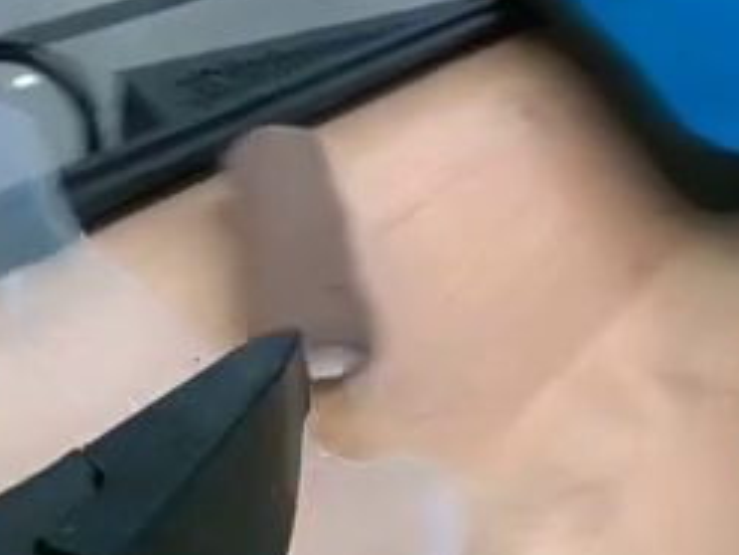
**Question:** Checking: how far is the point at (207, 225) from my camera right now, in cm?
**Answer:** Its depth is about 38.3 cm.

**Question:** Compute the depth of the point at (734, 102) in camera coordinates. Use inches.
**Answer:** The depth is 17.3 in.

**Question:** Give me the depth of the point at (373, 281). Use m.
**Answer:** It's 0.382 m away.

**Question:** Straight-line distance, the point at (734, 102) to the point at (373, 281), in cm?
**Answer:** ~19.8 cm

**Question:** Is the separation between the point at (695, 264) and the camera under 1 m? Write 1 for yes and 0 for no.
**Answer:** 1

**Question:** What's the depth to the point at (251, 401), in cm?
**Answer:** Its depth is about 8.6 cm.

